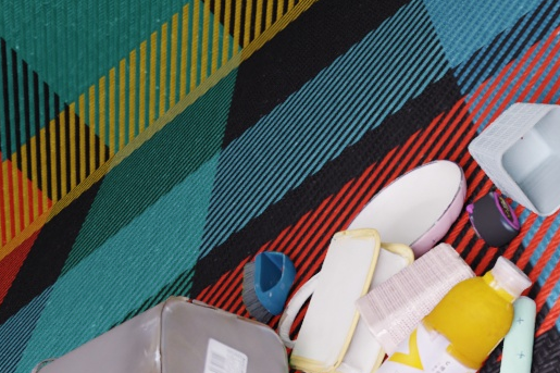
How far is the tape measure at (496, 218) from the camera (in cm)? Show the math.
Edges: (480, 197), (508, 243)
True size across the line of sight ≈ 5.7 cm
Size in pixels = √((508 − 480)² + (243 − 197)²) = 54 px
Focal length ≈ 1000 px
Depth = focal length × true size / size in pixels = 1000 × 5.7 / 54 = 105.6 cm
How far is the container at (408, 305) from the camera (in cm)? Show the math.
Edges: (370, 331), (455, 250)
True size across the line of sight ≈ 11.5 cm
Size in pixels = √((455 − 370)² + (331 − 250)²) = 117 px
Depth = focal length × true size / size in pixels = 1000 × 11.5 / 117 = 98.3 cm
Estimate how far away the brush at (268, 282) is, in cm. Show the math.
Edges: (269, 250), (268, 323)
True size across the line of sight ≈ 9.8 cm
Size in pixels = √((269 − 268)² + (323 − 250)²) = 73 px
Depth = focal length × true size / size in pixels = 1000 × 9.8 / 73 = 134.2 cm
